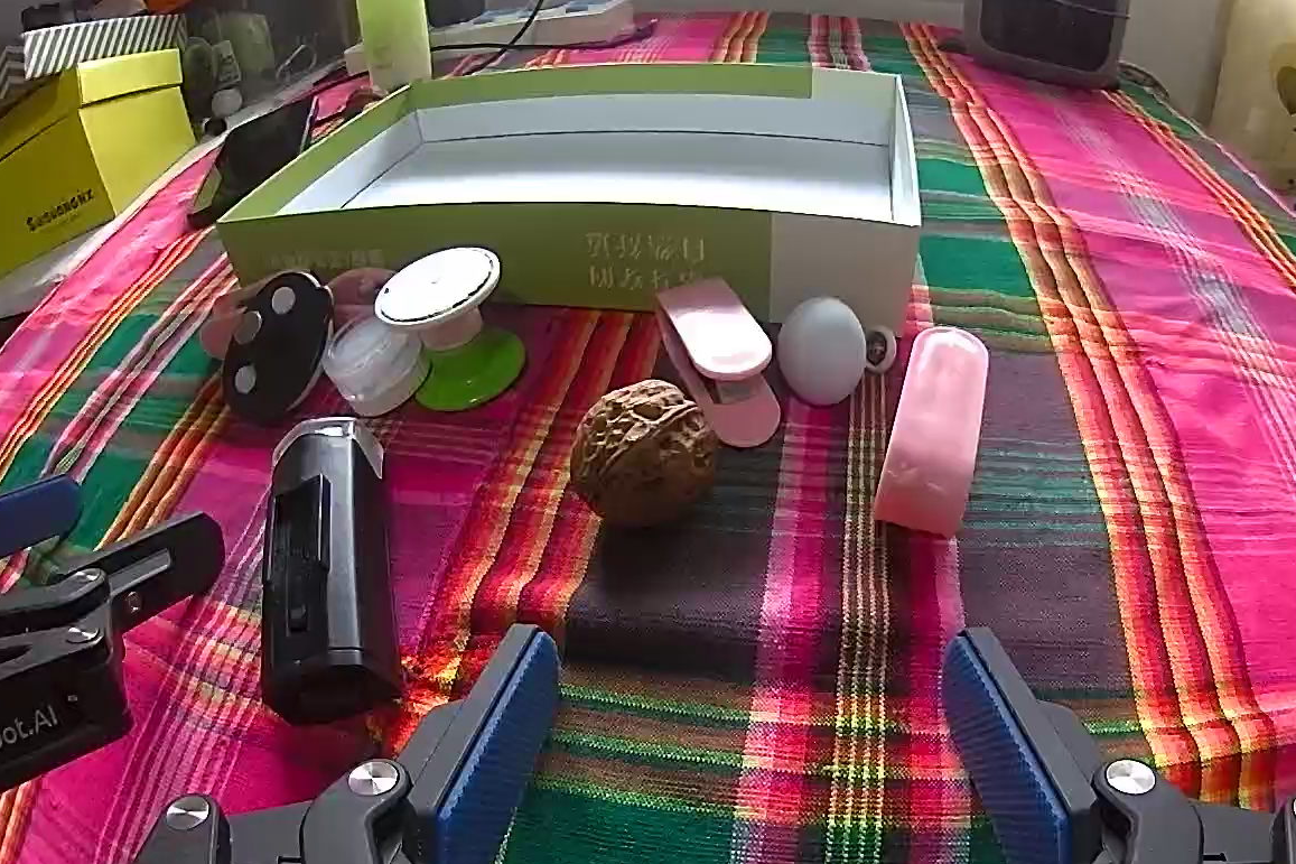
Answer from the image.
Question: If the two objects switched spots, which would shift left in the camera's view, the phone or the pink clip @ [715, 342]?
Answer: the pink clip

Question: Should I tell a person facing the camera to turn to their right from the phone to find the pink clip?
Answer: no

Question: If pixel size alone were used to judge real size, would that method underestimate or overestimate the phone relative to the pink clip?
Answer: underestimate

